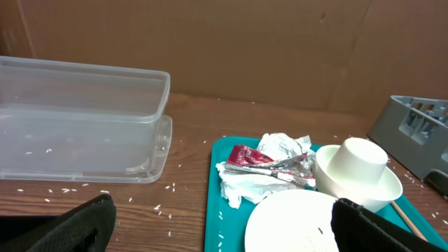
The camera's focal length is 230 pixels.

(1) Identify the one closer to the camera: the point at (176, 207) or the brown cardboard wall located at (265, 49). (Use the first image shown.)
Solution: the point at (176, 207)
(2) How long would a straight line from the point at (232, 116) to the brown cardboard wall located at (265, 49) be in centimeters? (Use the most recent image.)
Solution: roughly 18.9 cm
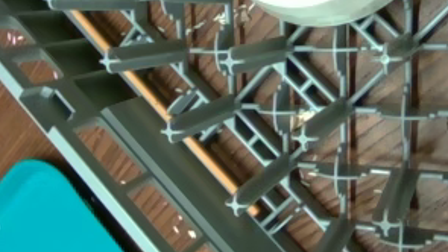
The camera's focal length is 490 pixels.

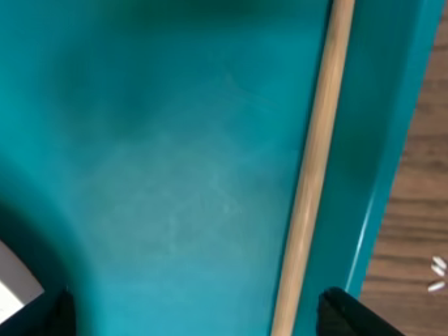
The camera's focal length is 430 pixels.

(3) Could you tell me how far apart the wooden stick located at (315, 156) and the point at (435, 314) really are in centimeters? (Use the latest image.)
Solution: roughly 8.4 cm
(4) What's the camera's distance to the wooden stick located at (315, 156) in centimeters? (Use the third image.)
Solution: roughly 11.8 cm
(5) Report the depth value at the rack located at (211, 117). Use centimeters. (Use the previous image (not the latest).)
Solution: roughly 29.6 cm
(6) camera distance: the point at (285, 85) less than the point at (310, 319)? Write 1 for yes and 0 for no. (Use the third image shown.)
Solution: 1
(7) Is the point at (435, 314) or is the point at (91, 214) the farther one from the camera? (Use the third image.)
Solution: the point at (435, 314)
